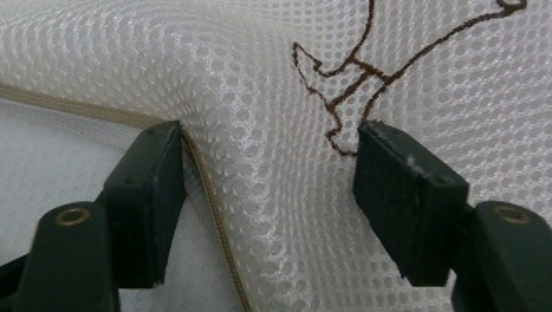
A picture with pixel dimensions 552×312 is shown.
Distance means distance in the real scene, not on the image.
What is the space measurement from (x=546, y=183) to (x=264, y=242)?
78mm

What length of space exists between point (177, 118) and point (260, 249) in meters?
0.04

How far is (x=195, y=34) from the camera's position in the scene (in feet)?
0.30

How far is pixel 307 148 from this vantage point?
97 mm

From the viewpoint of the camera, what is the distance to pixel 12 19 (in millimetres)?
94

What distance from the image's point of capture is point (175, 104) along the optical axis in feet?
0.30

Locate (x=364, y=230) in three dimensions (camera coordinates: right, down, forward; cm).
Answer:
(2.3, 1.9, 9.9)

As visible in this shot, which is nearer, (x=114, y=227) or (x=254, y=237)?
(x=114, y=227)

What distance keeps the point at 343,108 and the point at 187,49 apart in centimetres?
4.5

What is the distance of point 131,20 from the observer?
0.09m

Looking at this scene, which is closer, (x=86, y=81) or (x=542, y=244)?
(x=542, y=244)

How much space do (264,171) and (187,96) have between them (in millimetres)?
27

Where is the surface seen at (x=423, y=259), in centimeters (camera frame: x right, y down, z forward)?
(2.9, 2.1, 7.6)

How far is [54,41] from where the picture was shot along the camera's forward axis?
90mm

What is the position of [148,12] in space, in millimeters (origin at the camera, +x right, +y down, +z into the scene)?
(-34, -38, 92)

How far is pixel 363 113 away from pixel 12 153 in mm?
97

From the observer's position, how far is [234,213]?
3.52 inches

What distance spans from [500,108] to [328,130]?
0.05 m

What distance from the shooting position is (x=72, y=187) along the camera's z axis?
96 mm

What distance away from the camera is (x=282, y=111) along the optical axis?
94mm

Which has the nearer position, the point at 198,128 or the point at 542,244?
the point at 542,244
